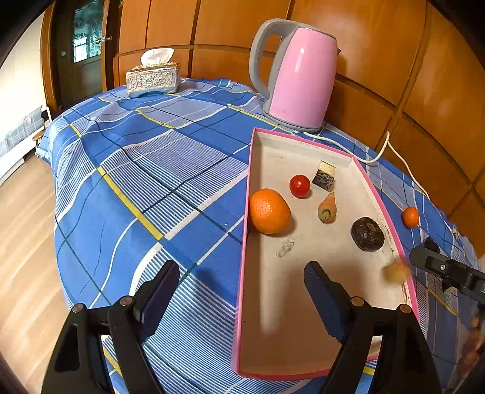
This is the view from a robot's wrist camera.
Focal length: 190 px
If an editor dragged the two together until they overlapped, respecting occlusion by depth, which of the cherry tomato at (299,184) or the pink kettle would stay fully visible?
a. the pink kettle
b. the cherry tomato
b
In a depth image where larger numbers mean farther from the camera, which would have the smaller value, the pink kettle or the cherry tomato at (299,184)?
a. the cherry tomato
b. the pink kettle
a
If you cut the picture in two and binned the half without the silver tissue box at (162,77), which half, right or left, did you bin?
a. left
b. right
b
